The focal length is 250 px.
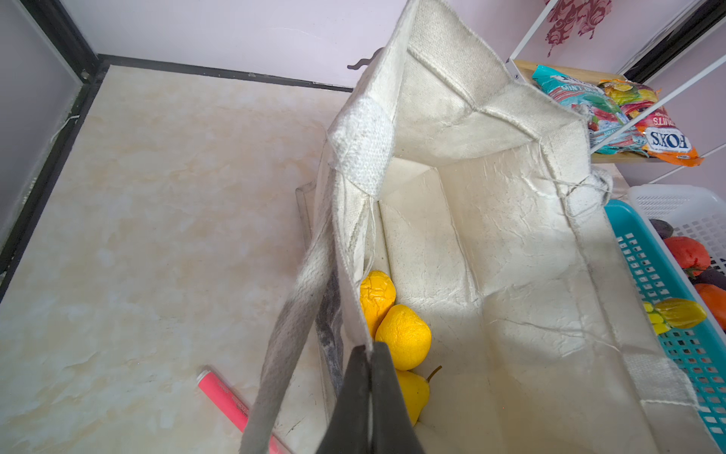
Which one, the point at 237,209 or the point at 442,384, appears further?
the point at 237,209

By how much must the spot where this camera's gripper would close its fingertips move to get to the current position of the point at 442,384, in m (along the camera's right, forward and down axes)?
(0.094, 0.214, 0.138)

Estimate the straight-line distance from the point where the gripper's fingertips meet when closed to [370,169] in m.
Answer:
0.08

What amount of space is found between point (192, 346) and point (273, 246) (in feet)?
0.46

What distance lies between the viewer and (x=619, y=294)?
0.23m

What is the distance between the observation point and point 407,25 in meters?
0.13

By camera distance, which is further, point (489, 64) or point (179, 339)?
point (179, 339)

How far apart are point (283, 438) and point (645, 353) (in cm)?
34.5

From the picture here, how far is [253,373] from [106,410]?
0.434 feet

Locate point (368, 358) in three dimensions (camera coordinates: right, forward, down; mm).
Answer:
(1, 83, 43)

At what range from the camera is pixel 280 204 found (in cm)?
39.0

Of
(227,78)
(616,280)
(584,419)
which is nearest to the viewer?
(584,419)

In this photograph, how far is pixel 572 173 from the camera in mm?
210

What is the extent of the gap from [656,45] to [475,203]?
72.7cm

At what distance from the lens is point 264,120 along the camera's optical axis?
1.488ft

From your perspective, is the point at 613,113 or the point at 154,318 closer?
the point at 154,318

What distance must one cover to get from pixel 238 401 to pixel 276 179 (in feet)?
0.91

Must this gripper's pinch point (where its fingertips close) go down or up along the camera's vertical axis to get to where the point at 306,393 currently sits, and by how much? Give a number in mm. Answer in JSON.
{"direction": "down", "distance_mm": 139}

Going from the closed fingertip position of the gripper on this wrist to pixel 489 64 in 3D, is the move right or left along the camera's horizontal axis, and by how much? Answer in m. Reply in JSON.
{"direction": "right", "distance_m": 0.077}

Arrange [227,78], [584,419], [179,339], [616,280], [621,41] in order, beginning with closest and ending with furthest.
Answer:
1. [584,419]
2. [616,280]
3. [179,339]
4. [227,78]
5. [621,41]

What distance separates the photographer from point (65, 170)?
339 mm

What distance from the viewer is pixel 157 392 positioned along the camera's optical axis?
26.3cm

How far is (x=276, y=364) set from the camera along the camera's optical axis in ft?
0.32

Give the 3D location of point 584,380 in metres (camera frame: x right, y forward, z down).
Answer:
(0.191, 0.221, 0.133)

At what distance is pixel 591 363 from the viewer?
22.5 cm

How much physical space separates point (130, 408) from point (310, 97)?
1.607 feet

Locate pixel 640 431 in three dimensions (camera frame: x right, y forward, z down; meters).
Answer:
(0.198, 0.183, 0.145)
